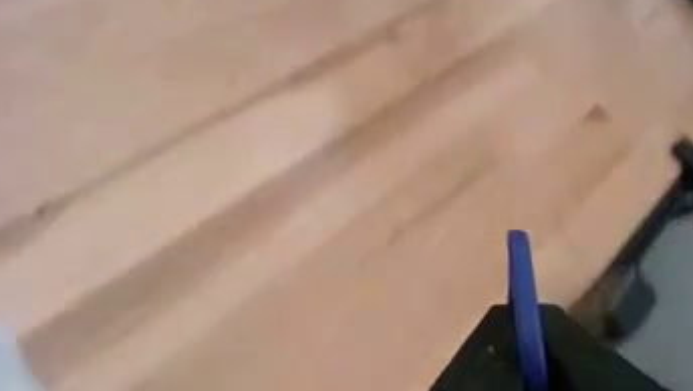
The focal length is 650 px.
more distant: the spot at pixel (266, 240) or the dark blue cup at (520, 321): spot at pixel (266, 240)
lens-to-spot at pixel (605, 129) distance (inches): 20.6
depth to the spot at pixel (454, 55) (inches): 19.0
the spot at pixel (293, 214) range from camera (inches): 15.1
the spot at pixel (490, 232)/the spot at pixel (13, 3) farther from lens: spot at pixel (490, 232)
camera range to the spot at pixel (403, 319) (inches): 15.1
